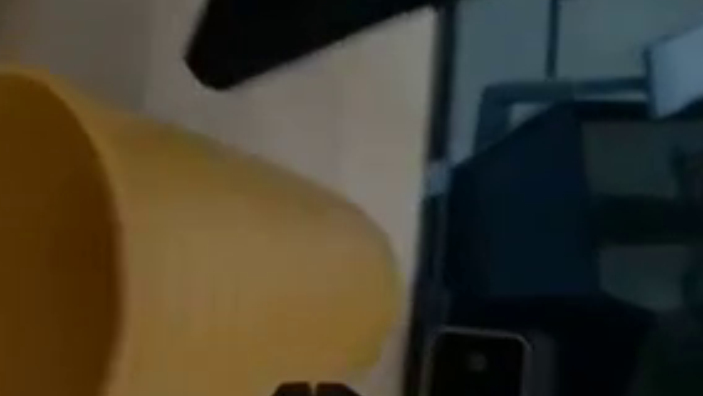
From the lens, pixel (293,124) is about 285 mm away.
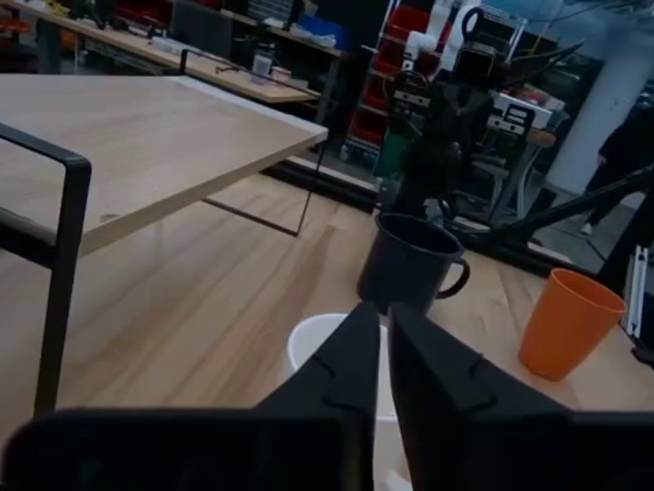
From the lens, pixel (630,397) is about 468 mm away.
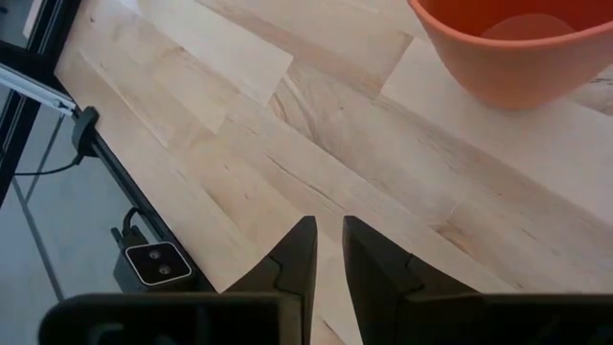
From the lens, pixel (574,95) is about 153 mm away.
